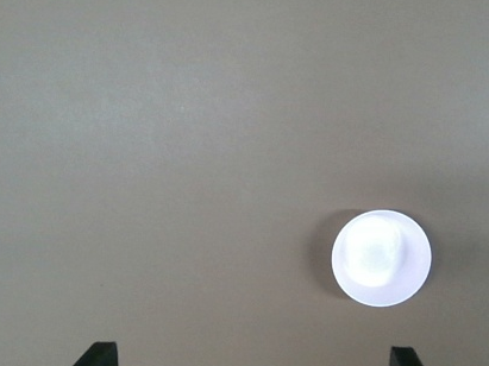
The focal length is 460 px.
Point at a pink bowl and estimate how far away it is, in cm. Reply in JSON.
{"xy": [381, 254], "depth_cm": 59.6}
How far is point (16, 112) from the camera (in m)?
0.577
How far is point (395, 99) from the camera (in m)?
0.571
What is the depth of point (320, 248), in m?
0.597
